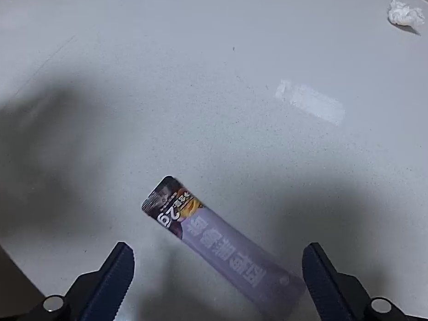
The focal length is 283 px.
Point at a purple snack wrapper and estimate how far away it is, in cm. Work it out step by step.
Pixel: (228, 252)
Endpoints: (210, 265), (238, 230)
Size in pixels = sqrt((238 - 210)^2 + (265 - 230)^2) = 45 px
Actual size ≈ 2.5 cm
Distance = focal length * actual size / size in pixels = 283 * 2.5 / 45 = 15.7 cm
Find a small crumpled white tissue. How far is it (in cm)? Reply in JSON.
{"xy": [404, 12], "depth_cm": 23.7}
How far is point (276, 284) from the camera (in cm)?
14.3
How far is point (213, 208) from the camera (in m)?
0.167
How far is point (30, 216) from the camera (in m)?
0.168
